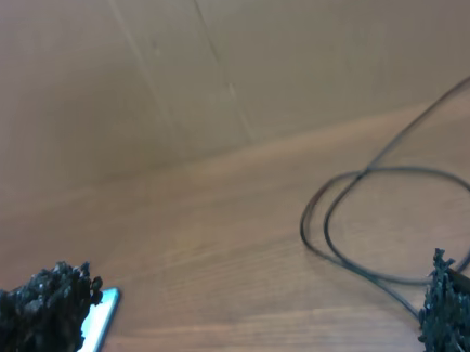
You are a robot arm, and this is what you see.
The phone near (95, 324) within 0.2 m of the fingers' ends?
No
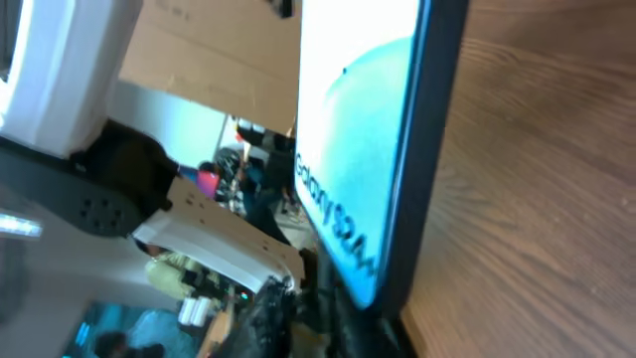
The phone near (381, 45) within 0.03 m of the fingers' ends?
No
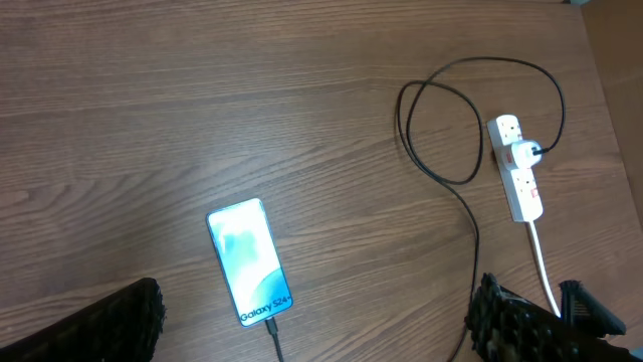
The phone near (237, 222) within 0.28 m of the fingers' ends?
No
